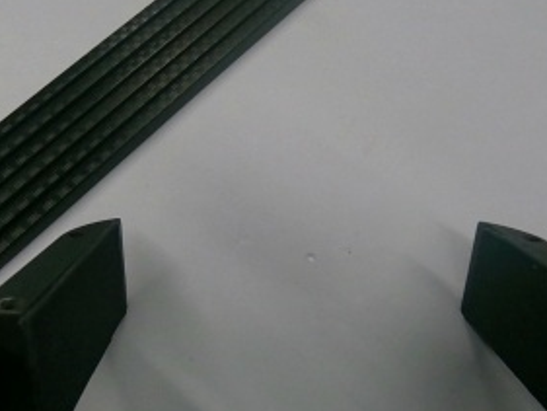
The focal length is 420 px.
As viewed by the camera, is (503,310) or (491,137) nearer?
(503,310)

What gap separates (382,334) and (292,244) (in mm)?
30

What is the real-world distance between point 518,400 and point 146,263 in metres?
0.091

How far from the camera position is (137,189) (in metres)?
0.115

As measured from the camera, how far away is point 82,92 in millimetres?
125

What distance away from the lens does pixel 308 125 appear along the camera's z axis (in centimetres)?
12.9

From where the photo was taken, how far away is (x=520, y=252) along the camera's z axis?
75 mm

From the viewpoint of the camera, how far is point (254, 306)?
102mm

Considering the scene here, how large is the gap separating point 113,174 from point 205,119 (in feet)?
0.104

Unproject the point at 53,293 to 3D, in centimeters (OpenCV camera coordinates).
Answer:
(-3.3, 1.3, 6.1)

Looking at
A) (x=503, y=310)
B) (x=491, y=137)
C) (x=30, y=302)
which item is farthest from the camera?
(x=491, y=137)

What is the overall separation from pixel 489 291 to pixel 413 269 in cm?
2.7

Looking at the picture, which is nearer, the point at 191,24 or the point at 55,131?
the point at 55,131

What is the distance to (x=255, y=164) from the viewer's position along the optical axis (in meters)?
0.121

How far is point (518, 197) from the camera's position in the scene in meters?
0.121

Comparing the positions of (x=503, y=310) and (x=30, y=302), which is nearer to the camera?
(x=30, y=302)

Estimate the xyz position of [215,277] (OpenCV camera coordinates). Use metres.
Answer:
(-0.015, 0.018, 0.105)

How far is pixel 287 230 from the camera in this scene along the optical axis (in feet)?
0.367

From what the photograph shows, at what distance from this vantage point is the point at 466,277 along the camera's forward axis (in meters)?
0.109

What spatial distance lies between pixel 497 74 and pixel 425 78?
2.5cm

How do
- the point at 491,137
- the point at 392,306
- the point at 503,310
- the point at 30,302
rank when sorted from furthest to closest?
the point at 491,137, the point at 392,306, the point at 503,310, the point at 30,302

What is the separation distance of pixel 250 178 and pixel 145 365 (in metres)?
0.055

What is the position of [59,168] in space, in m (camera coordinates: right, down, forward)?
(-0.059, -0.010, 0.114)
